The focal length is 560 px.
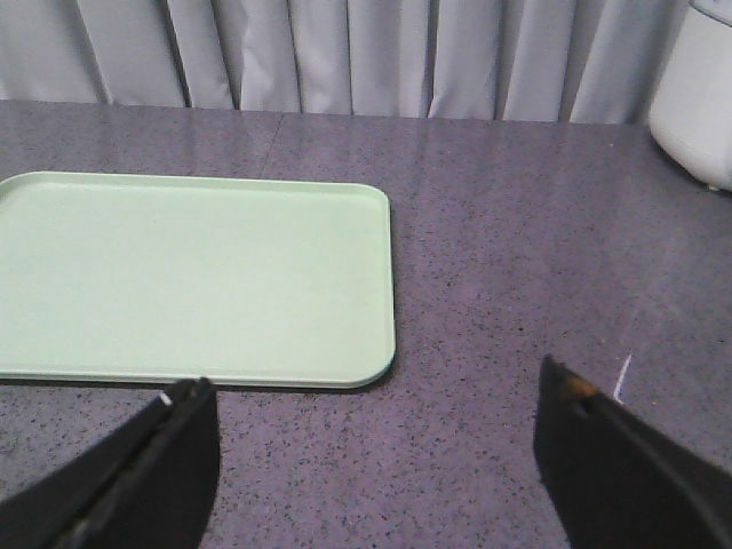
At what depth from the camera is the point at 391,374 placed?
380 millimetres

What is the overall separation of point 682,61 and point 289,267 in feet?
1.53

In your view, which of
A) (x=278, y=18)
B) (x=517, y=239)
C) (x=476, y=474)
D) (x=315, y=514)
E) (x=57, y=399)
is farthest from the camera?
(x=278, y=18)

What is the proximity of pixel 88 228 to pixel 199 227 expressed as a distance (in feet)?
0.32

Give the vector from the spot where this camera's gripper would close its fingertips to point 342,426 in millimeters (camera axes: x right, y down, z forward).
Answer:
(-15, 69, 229)

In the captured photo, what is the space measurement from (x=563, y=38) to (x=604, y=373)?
0.45 meters

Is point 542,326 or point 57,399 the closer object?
point 57,399

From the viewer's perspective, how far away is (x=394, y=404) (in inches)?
14.17

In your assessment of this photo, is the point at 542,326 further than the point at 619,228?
No

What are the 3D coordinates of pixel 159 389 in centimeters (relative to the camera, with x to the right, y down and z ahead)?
(-13.1, 8.3, 36.6)

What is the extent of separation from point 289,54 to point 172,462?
68.9cm

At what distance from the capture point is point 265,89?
734 mm

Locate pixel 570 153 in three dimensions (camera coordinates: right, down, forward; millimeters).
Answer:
(244, -126, 665)

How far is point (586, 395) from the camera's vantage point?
98 mm

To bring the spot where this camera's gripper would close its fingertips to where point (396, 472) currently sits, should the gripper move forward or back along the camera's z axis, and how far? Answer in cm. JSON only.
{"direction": "forward", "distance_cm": 20.4}

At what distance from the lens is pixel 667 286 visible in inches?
18.33

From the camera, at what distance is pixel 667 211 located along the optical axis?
56.5 cm

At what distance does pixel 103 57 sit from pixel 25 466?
55.5cm

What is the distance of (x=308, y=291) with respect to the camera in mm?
445

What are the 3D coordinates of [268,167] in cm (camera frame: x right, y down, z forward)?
(-10.3, -10.3, 61.7)

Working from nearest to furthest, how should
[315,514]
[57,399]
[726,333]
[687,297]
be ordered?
[315,514] < [57,399] < [726,333] < [687,297]

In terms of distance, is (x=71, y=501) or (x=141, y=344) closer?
(x=71, y=501)

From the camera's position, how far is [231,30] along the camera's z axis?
0.70m

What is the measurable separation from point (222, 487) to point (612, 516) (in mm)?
268

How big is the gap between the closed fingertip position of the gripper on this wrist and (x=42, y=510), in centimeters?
6.3

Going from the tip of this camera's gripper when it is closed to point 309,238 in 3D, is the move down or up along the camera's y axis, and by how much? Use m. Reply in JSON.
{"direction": "up", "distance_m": 0.052}

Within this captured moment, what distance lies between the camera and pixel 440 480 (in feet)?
1.04
